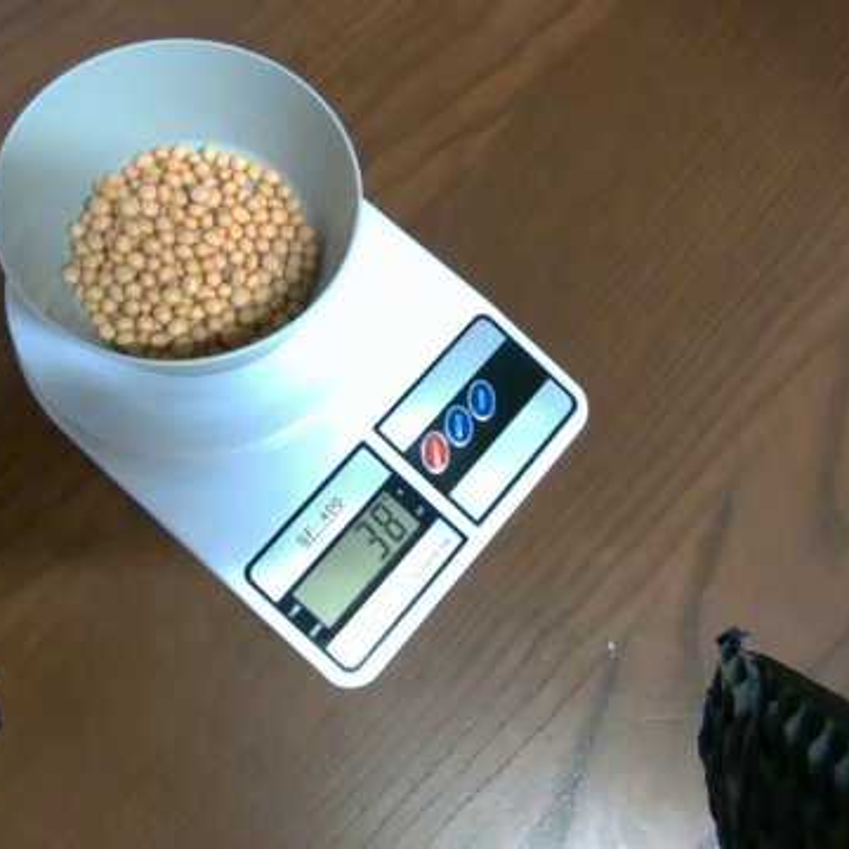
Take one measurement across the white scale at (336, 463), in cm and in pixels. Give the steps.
Real span ≈ 15.0 cm
Opposite edges: (156, 520), (413, 244)
Apparent span = √((413 − 156)² + (520 − 244)²) = 377 px
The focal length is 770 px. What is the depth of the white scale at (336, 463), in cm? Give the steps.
Distance from the camera = focal length × real span ÷ apparent span = 770 × 15.0 ÷ 377 = 30.6 cm
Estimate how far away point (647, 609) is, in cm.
30.6
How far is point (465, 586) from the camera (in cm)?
30.3
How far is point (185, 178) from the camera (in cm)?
29.0
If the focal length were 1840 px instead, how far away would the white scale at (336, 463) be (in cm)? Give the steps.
Distance from the camera = focal length × real span ÷ apparent span = 1840 × 15.0 ÷ 377 = 73.2 cm
